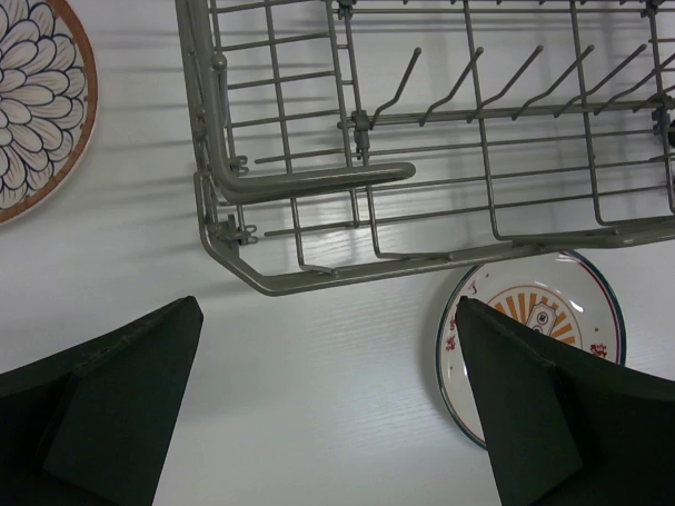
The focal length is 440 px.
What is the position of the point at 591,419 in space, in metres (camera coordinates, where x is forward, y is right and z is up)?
(0.067, 0.040, -0.026)

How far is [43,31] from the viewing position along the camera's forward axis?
31.6 cm

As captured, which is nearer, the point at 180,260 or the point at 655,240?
the point at 655,240

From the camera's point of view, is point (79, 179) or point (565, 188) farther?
point (565, 188)

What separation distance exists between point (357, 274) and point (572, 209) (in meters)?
0.304

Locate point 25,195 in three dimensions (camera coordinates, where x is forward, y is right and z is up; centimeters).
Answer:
(31.1, -22.2, 4.1)

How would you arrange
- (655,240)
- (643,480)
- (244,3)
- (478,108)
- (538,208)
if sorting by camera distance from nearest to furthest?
1. (643,480)
2. (655,240)
3. (244,3)
4. (478,108)
5. (538,208)

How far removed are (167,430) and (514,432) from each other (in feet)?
0.304

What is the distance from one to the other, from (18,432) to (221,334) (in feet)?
0.978

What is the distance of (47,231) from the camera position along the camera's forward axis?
0.332 meters

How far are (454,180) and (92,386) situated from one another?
35.7 cm

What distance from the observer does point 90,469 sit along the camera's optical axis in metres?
0.087

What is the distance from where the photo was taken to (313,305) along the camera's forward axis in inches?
14.81

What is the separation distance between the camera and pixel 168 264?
0.351 meters

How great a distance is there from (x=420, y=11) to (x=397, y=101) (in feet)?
0.272

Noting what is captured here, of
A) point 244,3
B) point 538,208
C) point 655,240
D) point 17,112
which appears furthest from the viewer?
point 538,208

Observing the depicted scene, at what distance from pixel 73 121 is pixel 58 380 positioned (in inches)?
11.92

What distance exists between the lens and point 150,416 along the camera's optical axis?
0.112 meters

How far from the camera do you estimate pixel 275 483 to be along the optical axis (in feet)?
1.210

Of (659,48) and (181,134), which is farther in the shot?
(659,48)

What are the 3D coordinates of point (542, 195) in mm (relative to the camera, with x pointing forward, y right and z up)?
(418, 199, 56)

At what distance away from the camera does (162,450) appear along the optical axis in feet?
0.395

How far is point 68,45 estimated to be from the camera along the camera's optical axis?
314 mm
